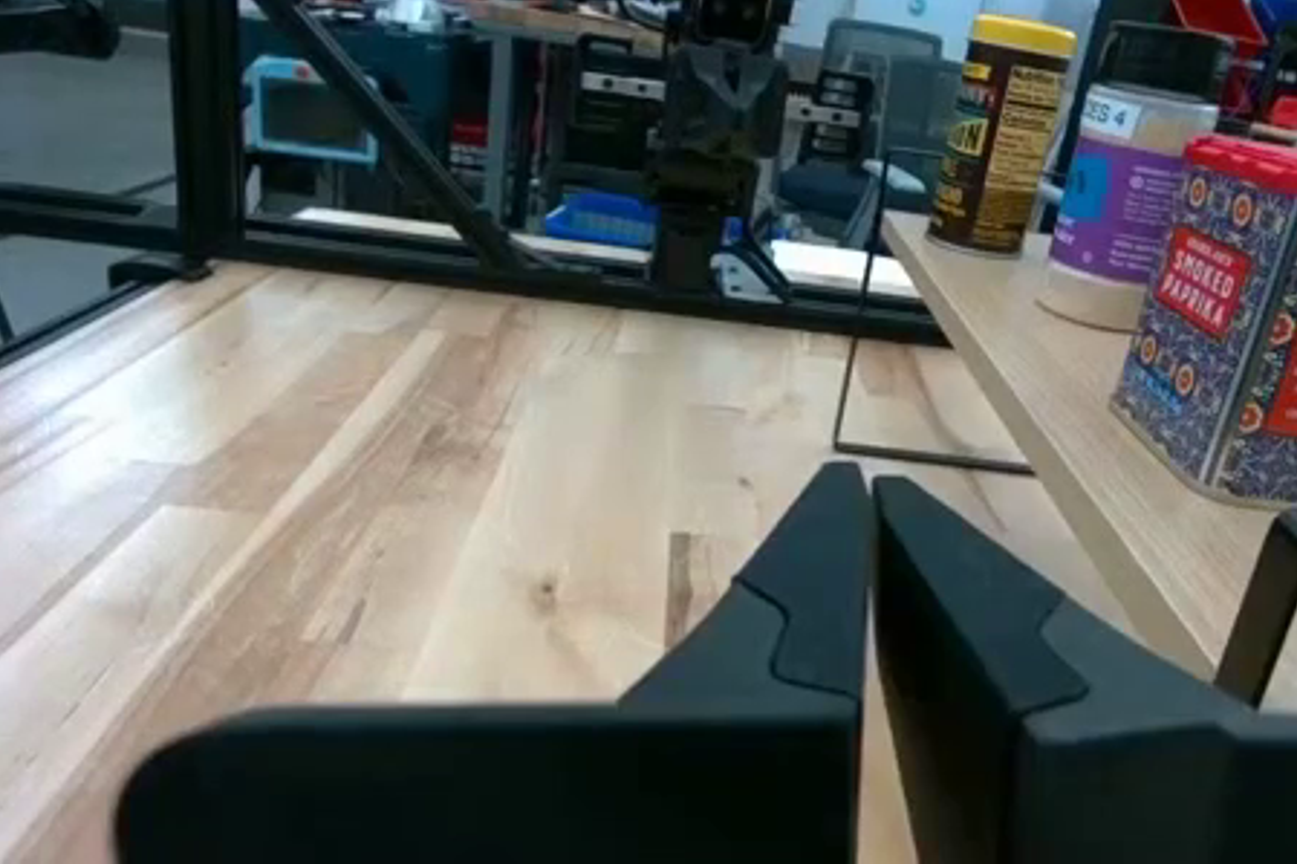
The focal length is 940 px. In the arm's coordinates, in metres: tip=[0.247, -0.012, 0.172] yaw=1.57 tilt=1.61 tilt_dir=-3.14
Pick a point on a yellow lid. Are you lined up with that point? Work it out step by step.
Yellow lid: pixel (1003, 30)
Spot straight below the gripper: below the picture
Offset right in the picture ≈ 0.082 m
Offset up in the picture ≈ 0.349 m
Picture right, in the arm's axes = (cos(yaw), sin(yaw)) = (cos(1.57), sin(1.57)) = (0.001, 1.000)
Picture up, in the arm's axes = (-sin(yaw), cos(yaw)) = (-1.000, 0.001)
Move = offset right · picture right + offset up · picture up = 0.082 · (0.001, 1.000) + 0.349 · (-1.000, 0.001) = (-0.349, 0.082) m
New position = tip + move = (0.247, -0.012) + (-0.349, 0.082) = (-0.102, 0.070) m
Length of the move = √((-0.349)² + 0.082²) = 0.359 m
Lined up (within 0.02 m)? 0.359 ≥ 0.02, so no
